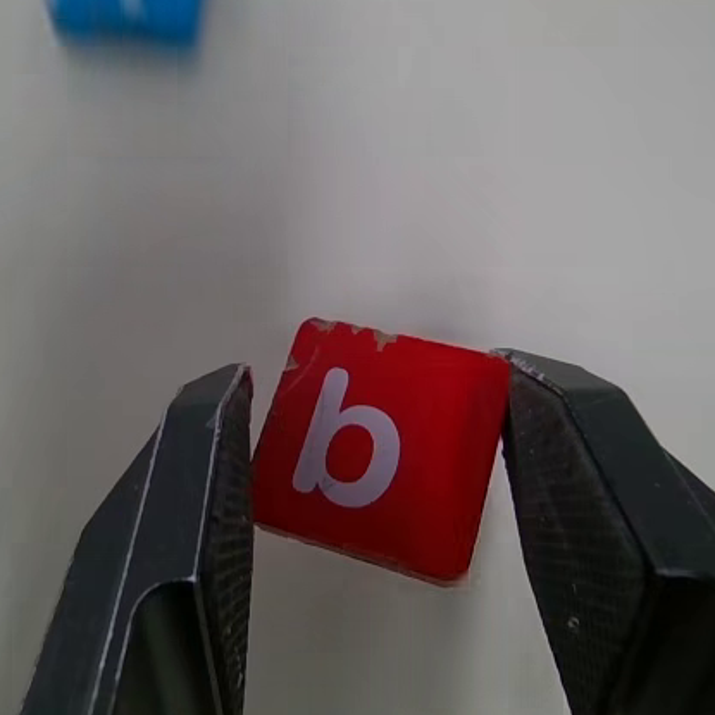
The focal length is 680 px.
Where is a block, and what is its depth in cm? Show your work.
Position in the image: (374, 460)
Endpoints: (267, 419), (490, 475)
Size in pixels = √((490 - 267)² + (475 - 419)²) = 230 px
Actual size ≈ 3.2 cm
Depth = focal length × actual size / size in pixels = 680 × 3.2 / 230 = 9.5 cm
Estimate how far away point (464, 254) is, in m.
0.133
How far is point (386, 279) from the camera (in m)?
0.132
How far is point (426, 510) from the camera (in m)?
0.089
